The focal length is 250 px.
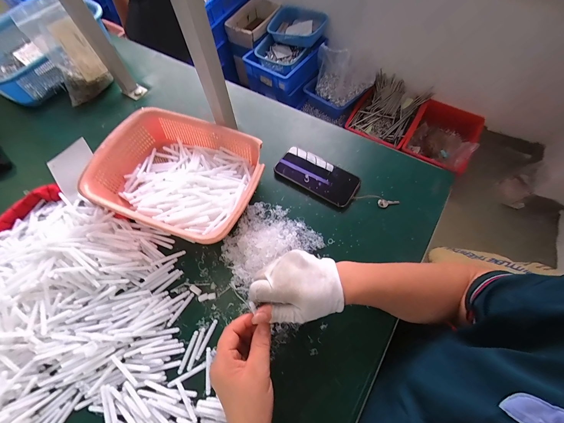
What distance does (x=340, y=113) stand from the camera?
50.66 inches

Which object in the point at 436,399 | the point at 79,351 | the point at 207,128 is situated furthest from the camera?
the point at 207,128

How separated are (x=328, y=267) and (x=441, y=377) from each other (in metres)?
0.162

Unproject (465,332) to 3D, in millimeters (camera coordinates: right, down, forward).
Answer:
(215, 142, 295)

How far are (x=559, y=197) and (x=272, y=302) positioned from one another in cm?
140.0

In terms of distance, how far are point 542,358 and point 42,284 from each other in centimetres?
62.4

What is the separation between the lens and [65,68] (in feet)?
1.830

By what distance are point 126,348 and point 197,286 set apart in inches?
5.11

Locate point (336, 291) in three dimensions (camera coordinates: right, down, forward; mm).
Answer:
(68, 101, 315)

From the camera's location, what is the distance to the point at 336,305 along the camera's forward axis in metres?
0.315

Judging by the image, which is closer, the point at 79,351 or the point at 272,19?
the point at 79,351

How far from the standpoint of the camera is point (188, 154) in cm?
51.1

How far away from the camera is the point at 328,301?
312 mm

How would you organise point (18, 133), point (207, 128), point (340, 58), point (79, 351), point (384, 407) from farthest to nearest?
point (340, 58) → point (18, 133) → point (207, 128) → point (79, 351) → point (384, 407)

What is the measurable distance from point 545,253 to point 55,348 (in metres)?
1.937

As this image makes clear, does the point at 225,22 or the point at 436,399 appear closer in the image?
the point at 436,399

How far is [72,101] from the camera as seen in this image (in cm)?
60.6

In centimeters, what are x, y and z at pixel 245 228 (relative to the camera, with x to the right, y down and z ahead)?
(-6.6, 3.1, 44.5)

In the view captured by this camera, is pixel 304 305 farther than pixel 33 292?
No

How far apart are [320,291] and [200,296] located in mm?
209

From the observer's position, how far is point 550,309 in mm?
218

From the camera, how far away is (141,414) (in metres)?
0.338

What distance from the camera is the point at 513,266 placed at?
864mm
